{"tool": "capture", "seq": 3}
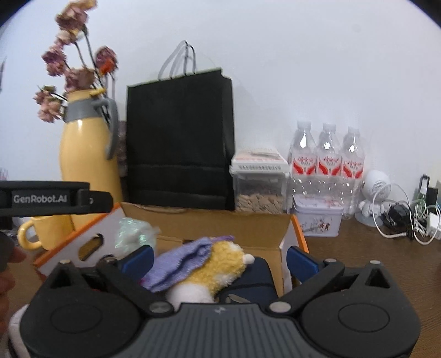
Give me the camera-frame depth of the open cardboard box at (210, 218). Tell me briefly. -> Roughly 0.343 meters.
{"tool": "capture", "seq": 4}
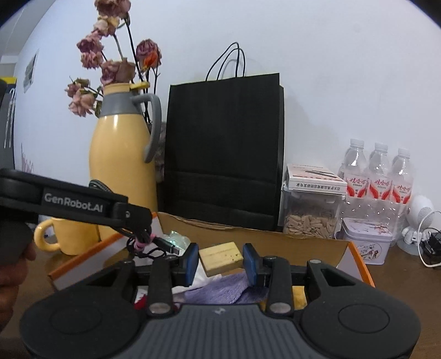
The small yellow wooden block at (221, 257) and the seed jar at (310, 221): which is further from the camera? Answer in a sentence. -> The seed jar is farther.
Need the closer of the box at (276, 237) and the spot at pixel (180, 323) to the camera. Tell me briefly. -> Should be the spot at pixel (180, 323).
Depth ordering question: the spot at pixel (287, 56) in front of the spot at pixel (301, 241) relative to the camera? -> no
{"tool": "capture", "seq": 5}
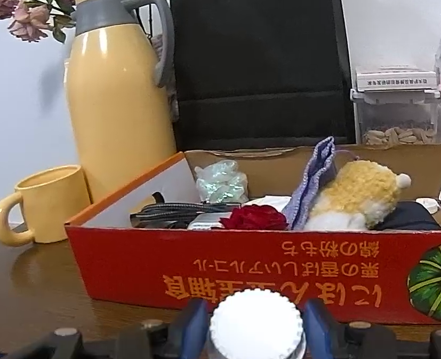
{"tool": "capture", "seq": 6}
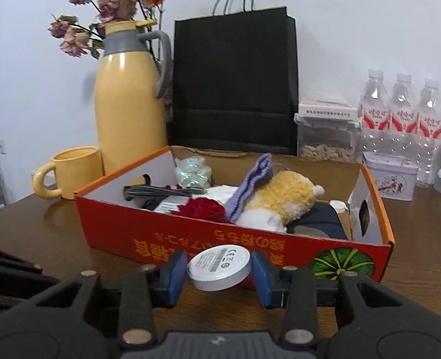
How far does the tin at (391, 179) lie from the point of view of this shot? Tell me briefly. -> Approximately 0.409 meters.
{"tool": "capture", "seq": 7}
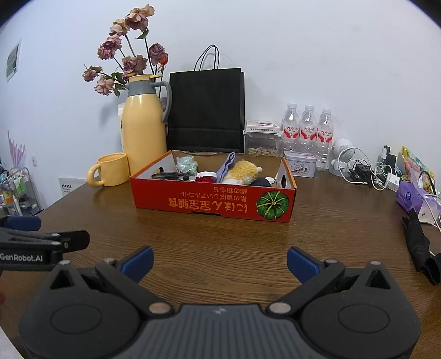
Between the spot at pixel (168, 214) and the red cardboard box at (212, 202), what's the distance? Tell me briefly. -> Around 0.095 meters, point to point.
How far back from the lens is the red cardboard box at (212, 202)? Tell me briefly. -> 0.378 meters, roughly.
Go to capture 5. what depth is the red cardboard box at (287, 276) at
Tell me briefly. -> Maybe 0.242 meters.
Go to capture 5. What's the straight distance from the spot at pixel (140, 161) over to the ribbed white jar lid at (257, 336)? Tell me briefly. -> 0.403 meters or so.
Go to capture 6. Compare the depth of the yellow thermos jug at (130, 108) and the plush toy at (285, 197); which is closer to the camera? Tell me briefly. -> Should be the plush toy.
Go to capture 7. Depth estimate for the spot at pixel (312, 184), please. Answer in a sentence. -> The spot at pixel (312, 184) sits about 0.554 meters away.
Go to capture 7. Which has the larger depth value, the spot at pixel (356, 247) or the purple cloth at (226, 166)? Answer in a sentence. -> The purple cloth at (226, 166) is the more distant one.
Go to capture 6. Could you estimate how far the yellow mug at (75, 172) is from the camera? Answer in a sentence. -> I'd estimate 0.435 meters.
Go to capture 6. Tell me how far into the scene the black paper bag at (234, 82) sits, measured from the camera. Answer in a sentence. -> I'd estimate 0.507 meters.
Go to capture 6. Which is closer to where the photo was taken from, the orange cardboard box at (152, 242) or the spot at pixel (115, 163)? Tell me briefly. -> Closer: the orange cardboard box at (152, 242)
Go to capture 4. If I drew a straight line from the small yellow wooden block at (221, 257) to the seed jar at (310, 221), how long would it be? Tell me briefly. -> ~0.255 meters
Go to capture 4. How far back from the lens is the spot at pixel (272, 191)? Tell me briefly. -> Estimated at 0.364 meters.
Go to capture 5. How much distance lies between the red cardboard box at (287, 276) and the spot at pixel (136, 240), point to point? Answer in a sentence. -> That's roughly 0.108 meters.
